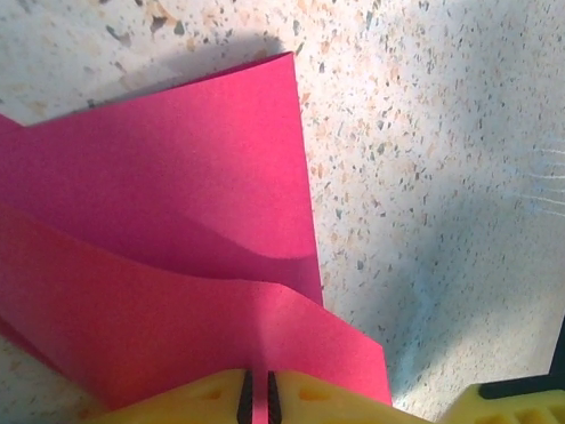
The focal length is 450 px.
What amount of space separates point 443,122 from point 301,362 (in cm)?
10.3

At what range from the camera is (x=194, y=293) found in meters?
0.081

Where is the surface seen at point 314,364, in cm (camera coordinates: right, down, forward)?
(0.8, 3.9, 11.4)

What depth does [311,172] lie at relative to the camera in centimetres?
10.8

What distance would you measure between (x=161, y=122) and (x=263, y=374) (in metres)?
0.057

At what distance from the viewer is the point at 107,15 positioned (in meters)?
0.064

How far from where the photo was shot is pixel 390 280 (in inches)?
6.12

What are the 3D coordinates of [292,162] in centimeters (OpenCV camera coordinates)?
(0.2, -1.0, 9.7)

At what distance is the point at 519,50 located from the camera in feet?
0.704

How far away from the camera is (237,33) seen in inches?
3.27

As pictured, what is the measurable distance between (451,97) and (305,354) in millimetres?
109

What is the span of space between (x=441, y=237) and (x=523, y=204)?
0.421 feet

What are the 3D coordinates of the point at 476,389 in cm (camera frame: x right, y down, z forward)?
(5.9, 5.4, 13.6)

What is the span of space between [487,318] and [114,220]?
26.2 cm

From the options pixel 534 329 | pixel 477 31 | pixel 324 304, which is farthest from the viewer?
pixel 534 329

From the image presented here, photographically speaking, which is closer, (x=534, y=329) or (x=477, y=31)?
(x=477, y=31)

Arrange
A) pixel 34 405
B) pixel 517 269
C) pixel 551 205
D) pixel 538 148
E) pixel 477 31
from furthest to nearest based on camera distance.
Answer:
pixel 551 205, pixel 517 269, pixel 538 148, pixel 477 31, pixel 34 405

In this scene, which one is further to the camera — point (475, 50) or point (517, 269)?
point (517, 269)

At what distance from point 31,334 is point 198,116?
43 mm

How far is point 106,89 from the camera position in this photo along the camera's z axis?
66 mm

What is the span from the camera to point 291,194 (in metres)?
0.099

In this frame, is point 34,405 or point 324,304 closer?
point 34,405

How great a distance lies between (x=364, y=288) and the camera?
14.2 centimetres
